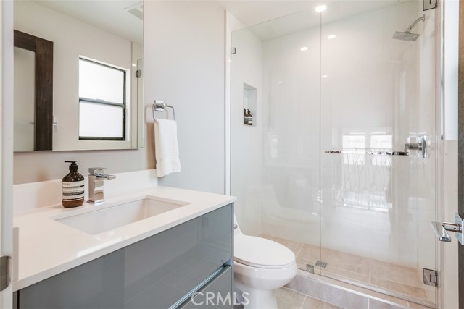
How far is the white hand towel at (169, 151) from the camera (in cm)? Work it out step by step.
Edges: (164, 118), (169, 174)
True size: about 34.1 cm
Size in pixels = sqrt((169 - 164)^2 + (174 - 118)^2) = 56 px
Focal length: about 230 px
Distance from the camera = focal length * true size / size in pixels = 230 * 34.1 / 56 = 140.1 cm
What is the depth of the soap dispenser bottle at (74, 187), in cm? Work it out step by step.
Edges: (73, 160), (73, 207)
True size: about 19.3 cm
Size in pixels = 207 - 160 = 47 px
Distance from the camera = focal length * true size / size in pixels = 230 * 19.3 / 47 = 94.4 cm
